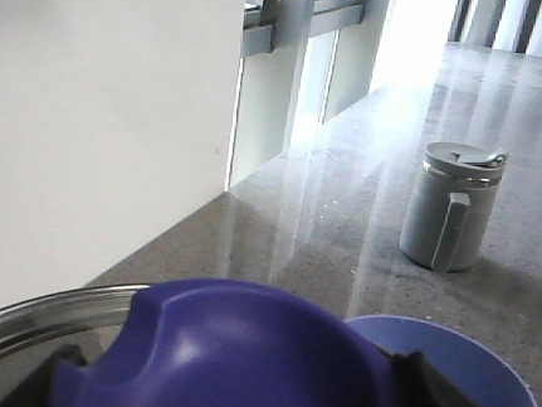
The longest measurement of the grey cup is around 14.3 cm.
